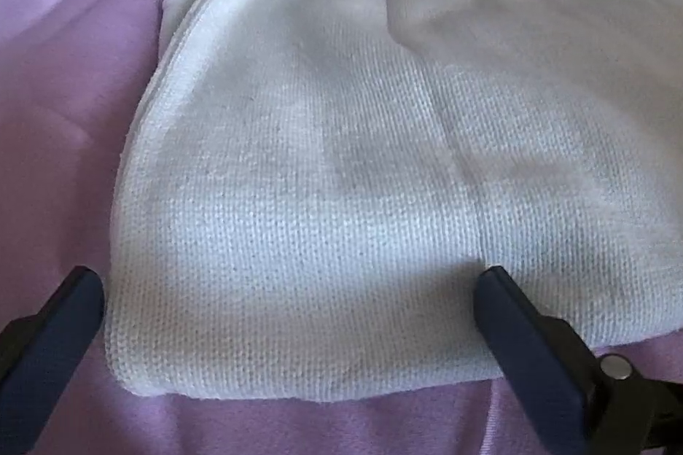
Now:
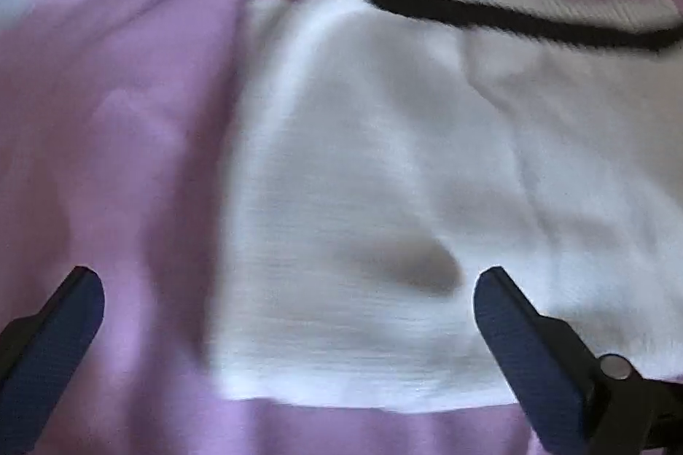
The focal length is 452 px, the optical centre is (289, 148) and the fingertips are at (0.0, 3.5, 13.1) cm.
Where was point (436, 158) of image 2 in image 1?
[341, 117]
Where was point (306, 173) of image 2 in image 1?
[196, 155]
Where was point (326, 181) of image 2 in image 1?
[216, 160]
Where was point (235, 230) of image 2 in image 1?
[123, 223]
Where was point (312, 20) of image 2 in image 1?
[217, 1]
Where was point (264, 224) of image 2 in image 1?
[152, 213]
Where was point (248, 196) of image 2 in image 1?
[136, 187]
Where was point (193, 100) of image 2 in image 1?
[110, 105]
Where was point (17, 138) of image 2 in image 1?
out of view
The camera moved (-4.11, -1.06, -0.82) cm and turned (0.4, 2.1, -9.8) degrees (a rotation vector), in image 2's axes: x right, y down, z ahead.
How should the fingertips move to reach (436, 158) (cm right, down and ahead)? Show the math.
Match in image 1: (341, 117)
Lens distortion: small
Without the rotation = (341, 117) rotated by (-0.4, -2.1, 9.8) degrees = (329, 128)
Shift in x = 329 - 436 = -107 px
Pixels from centre = 329 - 289 = 40 px
Depth = (focal length * move right - pixels from centre * move ahead) / shift = (452 * (-4.11) - 40 * (-0.82)) / (-107) = (-1857.72 - (-32.8)) / (-107) = -1824.92 / (-107) = 17.1 cm
Right of the camera ≈ 5.8 cm
Down from the camera ≈ 0.4 cm
Offset = (right, down, depth) - fingertips = (5.8, 0.4, 17.1) - (0.0, 3.5, 13.1) = (5.8, -3.1, 4.0) cm
Would the fingertips close on that exact spot? no
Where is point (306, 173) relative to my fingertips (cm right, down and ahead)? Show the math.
Match in image 1: (196, 155)
Lens distortion: small
Without the rotation = (196, 155) rotated by (-0.4, -2.1, 9.8) degrees = (179, 141)
Shift in x = 179 - 306 = -127 px
Pixels from centre = 179 - 289 = -110 px
Depth = (focal length * move right - pixels from centre * move ahead) / shift = (452 * (-4.11) - (-110) * (-0.82)) / (-127) = (-1857.72 - 90.2) / (-127) = -1947.92 / (-127) = 15.3 cm
Right of the camera = (x - centre x) * depth / focal length = (306 - 289) * 15.3 / 452 = 0.6 cm
Down from the camera = (y - centre y) * depth / focal length = (173 - 148) * 15.3 / 452 = 0.8 cm
Offset = (right, down, depth) - fingertips = (0.6, 0.8, 15.3) - (0.0, 3.5, 13.1) = (0.6, -2.7, 2.2) cm
Would the fingertips close on that exact spot? no
